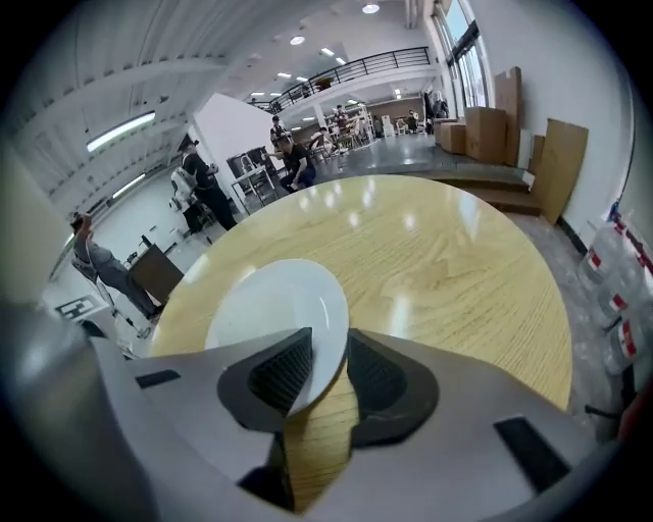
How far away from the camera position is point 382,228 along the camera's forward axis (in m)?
0.184

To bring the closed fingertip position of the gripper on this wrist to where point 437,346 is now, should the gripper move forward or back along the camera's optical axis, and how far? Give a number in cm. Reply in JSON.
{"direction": "back", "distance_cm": 2.5}

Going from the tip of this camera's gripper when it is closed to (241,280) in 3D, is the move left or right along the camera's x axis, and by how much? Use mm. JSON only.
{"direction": "left", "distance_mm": 110}

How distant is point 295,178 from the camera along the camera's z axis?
83.78 inches

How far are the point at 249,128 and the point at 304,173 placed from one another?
2729 millimetres

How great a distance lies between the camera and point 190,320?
166mm

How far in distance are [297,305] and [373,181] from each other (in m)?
0.286

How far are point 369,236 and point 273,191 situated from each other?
3.117 metres

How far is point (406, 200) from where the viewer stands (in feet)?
0.701

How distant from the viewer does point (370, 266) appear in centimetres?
14.8

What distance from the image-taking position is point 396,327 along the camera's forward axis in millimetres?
100

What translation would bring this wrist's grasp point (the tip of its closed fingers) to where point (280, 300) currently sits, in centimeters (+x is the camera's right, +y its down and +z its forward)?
(-4.1, -0.8, 4.4)

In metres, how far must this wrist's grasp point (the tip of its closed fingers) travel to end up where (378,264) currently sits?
0.083

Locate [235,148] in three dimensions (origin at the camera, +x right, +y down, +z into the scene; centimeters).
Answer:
(-215.6, -254.8, 286.9)

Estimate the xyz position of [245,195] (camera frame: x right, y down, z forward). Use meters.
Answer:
(-1.949, -1.469, 3.298)

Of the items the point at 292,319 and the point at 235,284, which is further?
the point at 235,284

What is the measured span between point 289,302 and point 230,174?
4038mm

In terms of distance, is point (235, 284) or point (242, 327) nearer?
point (242, 327)

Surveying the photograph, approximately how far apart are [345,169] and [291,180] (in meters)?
0.872

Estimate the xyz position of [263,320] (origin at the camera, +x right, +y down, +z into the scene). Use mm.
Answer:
(-62, 63, 138)

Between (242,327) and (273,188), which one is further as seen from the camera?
(273,188)

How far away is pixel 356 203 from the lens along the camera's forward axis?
0.250 m

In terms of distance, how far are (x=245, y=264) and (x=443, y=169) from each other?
85.11 inches

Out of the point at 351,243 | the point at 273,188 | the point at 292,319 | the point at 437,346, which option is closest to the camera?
the point at 437,346

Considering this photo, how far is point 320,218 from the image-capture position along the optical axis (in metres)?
0.247

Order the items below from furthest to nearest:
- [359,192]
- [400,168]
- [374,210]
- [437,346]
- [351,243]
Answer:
[400,168]
[359,192]
[374,210]
[351,243]
[437,346]

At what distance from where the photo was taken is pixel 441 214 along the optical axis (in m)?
0.169
